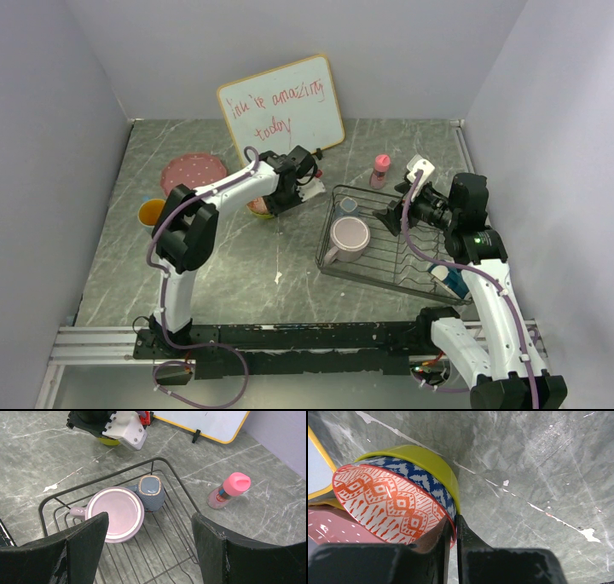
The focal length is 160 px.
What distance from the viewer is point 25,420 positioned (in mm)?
456

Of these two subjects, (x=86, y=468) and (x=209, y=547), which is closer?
(x=209, y=547)

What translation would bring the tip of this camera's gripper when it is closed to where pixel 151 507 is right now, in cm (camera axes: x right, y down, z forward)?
(-0.3, 0.4, 17.4)

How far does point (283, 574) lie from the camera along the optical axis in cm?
4.7

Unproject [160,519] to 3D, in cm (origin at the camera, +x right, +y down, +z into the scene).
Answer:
(1.1, 5.7, 38.9)

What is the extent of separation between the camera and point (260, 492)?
0.45 m

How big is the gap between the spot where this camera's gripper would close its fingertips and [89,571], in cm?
6.7

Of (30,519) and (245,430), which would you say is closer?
(30,519)

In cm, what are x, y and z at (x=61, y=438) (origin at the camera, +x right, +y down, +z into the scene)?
(-27.0, -16.7, 44.6)

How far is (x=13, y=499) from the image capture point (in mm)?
372

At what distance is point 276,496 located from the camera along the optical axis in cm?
44.7

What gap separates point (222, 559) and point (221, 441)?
46.0cm

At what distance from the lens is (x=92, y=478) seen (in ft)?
1.35

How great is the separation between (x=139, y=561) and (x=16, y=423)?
52.2cm

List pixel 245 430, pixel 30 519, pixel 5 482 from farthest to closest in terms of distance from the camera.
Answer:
1. pixel 245 430
2. pixel 5 482
3. pixel 30 519

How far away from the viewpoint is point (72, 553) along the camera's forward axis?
0.09 m

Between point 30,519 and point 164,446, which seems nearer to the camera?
point 30,519

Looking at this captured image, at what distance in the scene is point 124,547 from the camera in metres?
0.36

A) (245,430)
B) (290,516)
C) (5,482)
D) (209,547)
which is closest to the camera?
(209,547)

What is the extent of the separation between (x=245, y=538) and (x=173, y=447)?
42.6 centimetres

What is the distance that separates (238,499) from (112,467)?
35.7cm

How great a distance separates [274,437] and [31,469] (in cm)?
69.9

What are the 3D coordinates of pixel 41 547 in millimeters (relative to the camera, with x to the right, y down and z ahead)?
(-48, 22, 66)

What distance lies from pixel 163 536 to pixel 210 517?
5.25 inches

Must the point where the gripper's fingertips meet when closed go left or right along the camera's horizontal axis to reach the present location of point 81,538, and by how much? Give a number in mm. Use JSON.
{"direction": "left", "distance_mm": 40}

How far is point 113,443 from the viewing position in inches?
16.83

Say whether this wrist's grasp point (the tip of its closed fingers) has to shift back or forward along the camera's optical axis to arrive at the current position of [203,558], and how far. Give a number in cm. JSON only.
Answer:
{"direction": "back", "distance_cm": 3.7}
